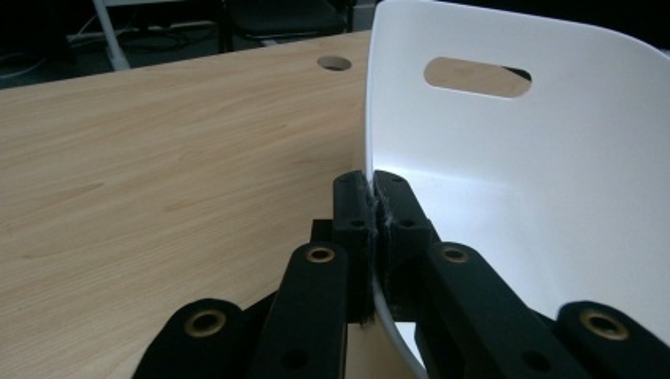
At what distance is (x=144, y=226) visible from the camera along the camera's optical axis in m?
0.257

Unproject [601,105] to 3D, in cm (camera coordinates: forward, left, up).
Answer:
(24.0, -18.8, 6.0)

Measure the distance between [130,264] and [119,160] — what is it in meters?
0.118

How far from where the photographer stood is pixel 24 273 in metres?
0.221

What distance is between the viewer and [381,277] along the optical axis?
0.267 ft

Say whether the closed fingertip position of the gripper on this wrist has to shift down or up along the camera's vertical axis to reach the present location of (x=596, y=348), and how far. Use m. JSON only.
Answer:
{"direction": "down", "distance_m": 0.017}

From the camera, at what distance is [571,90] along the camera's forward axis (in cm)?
25.1

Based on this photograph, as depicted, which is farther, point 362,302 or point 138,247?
point 138,247

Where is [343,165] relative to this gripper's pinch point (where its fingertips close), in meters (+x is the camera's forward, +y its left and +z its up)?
(0.217, 0.001, 0.032)

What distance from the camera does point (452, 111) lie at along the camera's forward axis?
0.895 feet

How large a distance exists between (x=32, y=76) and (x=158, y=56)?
506mm

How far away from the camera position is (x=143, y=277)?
0.228 m

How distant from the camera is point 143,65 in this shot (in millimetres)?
1593

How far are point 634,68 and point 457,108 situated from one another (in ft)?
0.362

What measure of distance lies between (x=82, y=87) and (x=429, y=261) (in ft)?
1.491

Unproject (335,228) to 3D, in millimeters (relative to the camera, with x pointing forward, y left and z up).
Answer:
(79, 0, -9)

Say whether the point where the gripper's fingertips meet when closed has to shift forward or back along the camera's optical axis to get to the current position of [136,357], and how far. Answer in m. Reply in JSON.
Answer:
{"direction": "forward", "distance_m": 0.079}

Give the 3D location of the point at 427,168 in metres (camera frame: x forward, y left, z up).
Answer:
(0.300, -0.081, 0.019)

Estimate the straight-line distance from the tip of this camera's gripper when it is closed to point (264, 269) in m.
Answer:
0.149

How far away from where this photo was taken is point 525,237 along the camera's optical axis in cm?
26.8

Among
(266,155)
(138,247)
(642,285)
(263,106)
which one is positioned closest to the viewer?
(642,285)

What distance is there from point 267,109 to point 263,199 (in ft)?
0.460

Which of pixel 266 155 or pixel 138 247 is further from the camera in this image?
pixel 266 155

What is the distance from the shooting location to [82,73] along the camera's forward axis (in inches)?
58.51

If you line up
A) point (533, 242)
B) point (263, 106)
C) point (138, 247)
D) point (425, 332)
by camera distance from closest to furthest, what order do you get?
point (425, 332) → point (138, 247) → point (533, 242) → point (263, 106)

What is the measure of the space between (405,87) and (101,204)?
25.2cm

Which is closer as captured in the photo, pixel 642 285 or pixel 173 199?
pixel 642 285
